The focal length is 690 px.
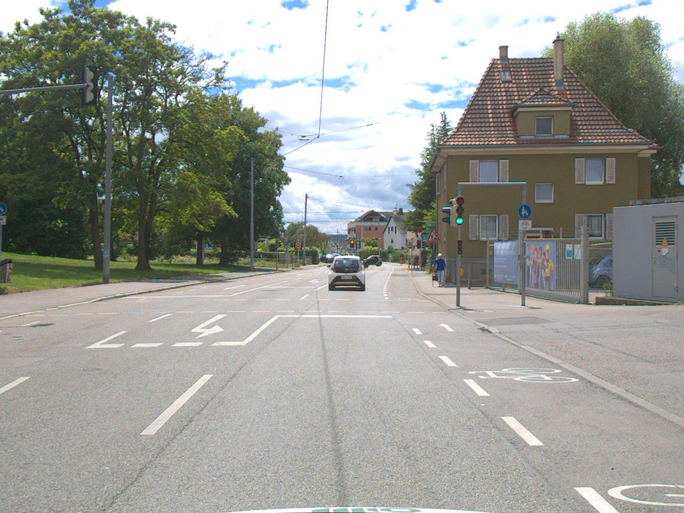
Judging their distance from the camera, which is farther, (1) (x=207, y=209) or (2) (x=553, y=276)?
(1) (x=207, y=209)

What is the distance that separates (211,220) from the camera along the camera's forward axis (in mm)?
55022

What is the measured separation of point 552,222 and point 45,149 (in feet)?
99.6

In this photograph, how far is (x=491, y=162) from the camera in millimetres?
36550

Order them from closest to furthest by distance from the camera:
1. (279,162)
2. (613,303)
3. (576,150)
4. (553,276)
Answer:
(613,303) < (553,276) < (576,150) < (279,162)

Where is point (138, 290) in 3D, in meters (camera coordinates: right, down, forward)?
(-9.72, 1.57, 32.80)

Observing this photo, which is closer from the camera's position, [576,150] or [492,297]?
[492,297]

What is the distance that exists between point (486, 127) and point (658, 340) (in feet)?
87.9

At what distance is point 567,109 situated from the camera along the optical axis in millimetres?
36013

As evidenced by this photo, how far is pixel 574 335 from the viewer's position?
13.2 m

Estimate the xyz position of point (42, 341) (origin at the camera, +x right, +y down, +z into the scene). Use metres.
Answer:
(-6.00, 1.63, 13.76)

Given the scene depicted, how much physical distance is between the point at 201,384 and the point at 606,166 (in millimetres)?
32080

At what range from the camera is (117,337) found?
14226 millimetres

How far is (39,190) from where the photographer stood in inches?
1629

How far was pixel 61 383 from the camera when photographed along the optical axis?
8.86 metres

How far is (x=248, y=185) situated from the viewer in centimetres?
6609

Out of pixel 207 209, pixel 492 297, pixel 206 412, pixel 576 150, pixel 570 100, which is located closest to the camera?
pixel 206 412

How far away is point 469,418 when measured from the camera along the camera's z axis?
6.66 metres

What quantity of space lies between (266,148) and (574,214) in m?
42.0

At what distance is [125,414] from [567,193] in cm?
3282

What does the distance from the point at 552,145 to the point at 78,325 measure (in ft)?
87.7

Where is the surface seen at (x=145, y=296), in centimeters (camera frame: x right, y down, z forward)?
(-851, 164, 2980)

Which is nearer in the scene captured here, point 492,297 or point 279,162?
point 492,297
